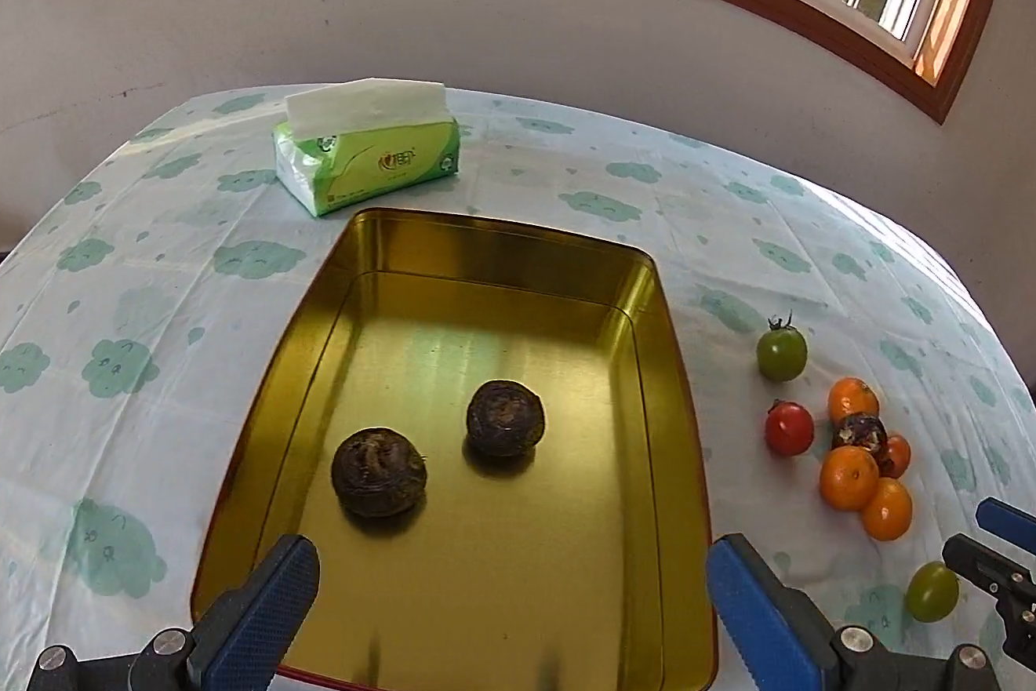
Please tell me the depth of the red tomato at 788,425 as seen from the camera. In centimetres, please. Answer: 24.1
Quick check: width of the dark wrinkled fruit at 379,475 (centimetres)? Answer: 4.0
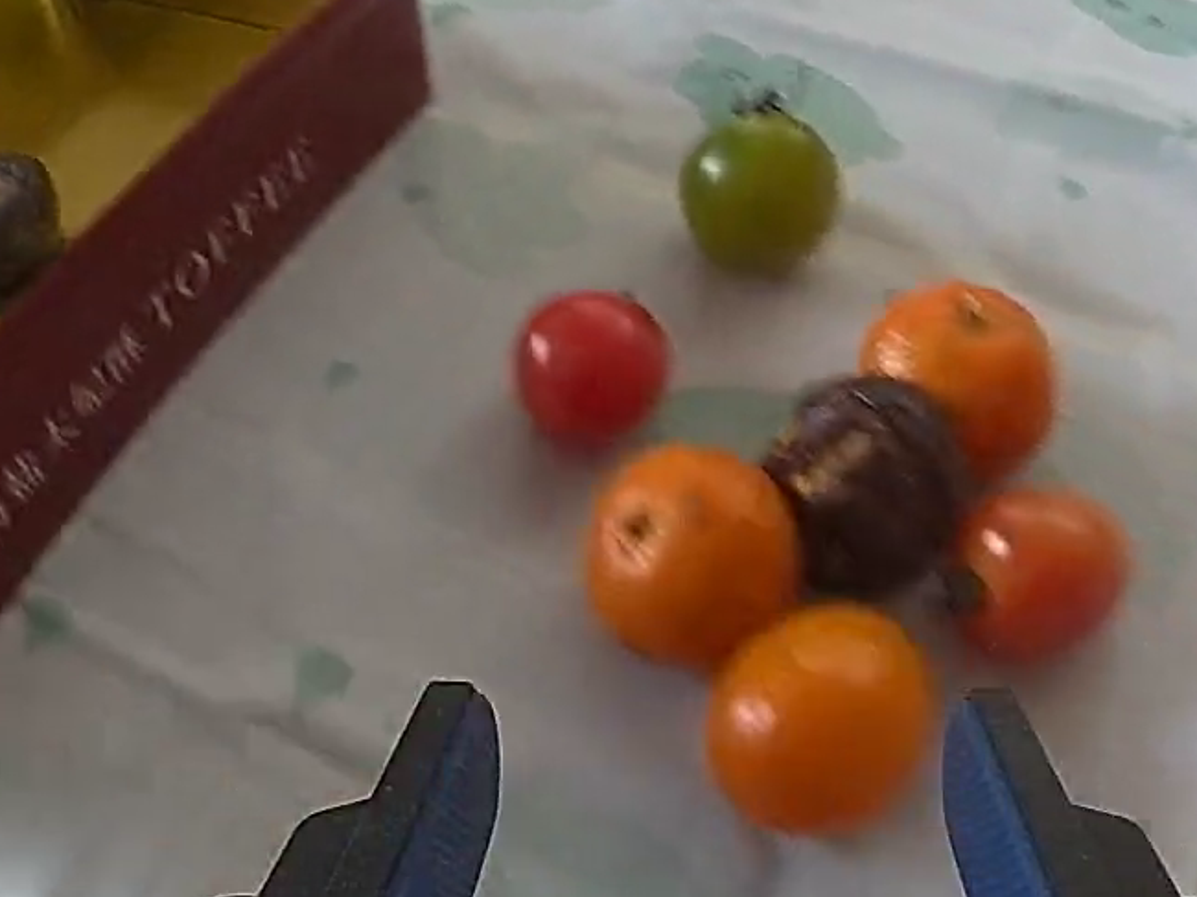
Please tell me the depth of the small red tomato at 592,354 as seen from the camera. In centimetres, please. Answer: 21.5
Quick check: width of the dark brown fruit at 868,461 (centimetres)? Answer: 3.1
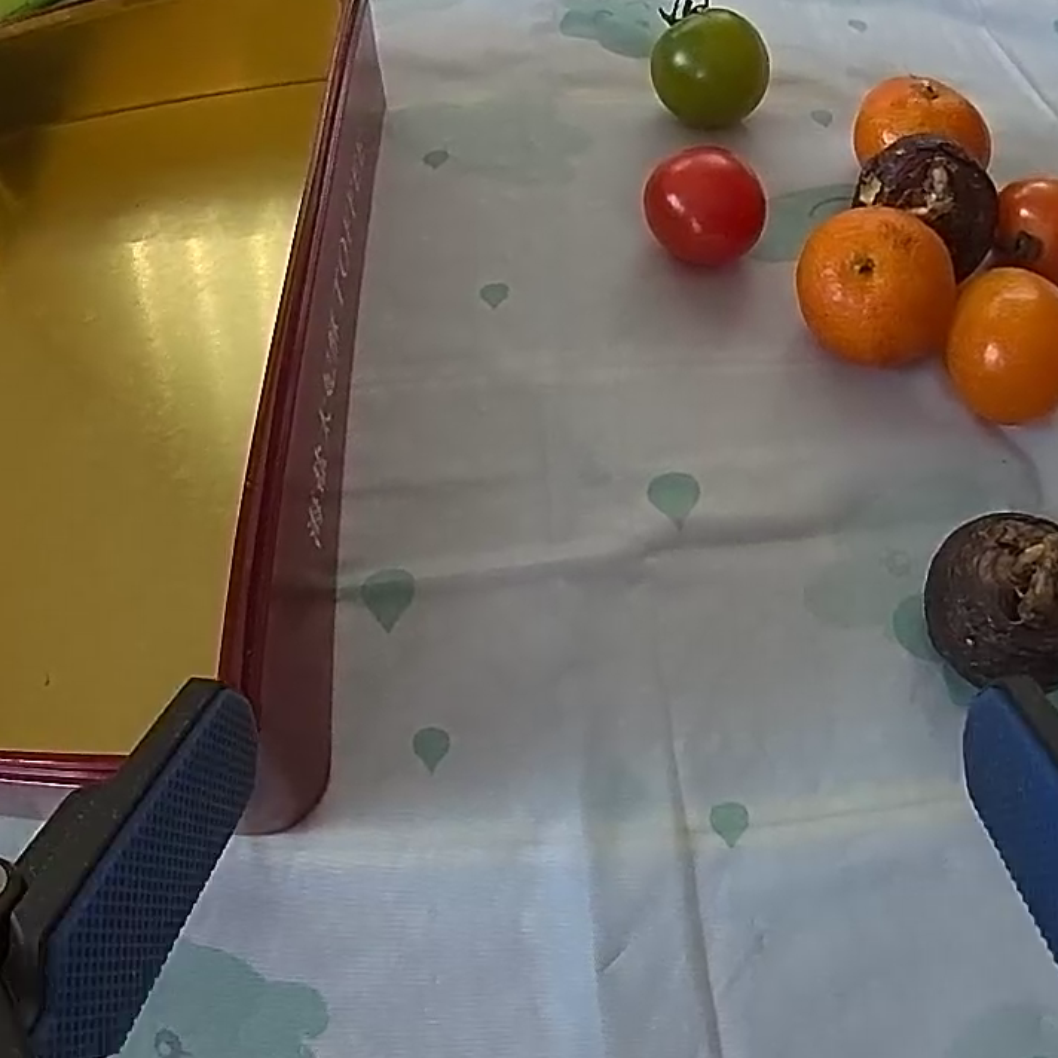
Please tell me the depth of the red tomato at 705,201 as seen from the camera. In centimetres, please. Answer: 22.1
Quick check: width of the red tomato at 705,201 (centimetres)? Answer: 3.1
